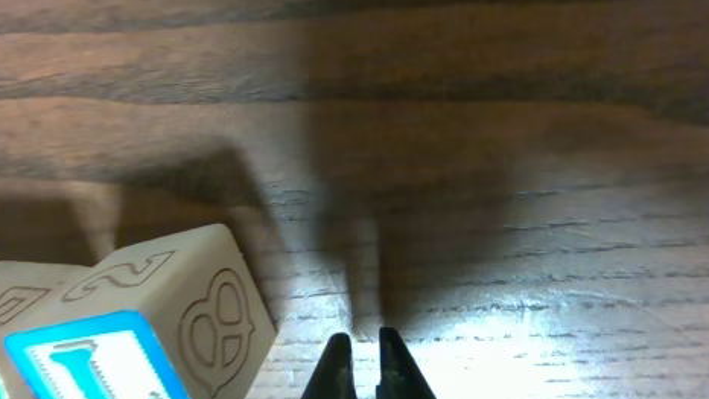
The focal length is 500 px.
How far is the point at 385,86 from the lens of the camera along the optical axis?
0.083 meters

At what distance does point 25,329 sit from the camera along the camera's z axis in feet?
0.261

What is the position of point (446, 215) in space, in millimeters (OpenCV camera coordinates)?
(17, 3, 90)

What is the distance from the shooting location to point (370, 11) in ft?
0.259

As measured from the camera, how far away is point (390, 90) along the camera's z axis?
8.3 centimetres

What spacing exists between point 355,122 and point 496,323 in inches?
1.87

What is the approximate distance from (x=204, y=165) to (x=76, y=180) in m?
0.031

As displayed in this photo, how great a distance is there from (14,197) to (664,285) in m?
0.133

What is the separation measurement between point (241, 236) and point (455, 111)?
0.049 meters

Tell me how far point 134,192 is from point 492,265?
73mm

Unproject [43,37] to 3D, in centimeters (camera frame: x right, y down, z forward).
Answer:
(-5.9, -3.1, 9.2)

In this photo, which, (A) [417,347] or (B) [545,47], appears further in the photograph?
(A) [417,347]

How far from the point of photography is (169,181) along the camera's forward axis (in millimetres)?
99

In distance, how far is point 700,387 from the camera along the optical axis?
0.303 feet

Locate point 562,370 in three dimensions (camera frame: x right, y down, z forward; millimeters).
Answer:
(41, 34, 97)

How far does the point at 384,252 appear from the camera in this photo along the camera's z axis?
9.5cm

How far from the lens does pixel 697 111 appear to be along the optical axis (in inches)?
2.95

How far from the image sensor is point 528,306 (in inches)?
3.67

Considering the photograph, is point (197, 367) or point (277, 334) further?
point (277, 334)

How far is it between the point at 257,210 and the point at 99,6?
0.153ft
